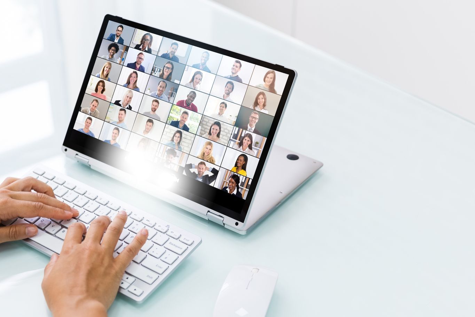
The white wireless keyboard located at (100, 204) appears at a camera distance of 102.6 centimetres.
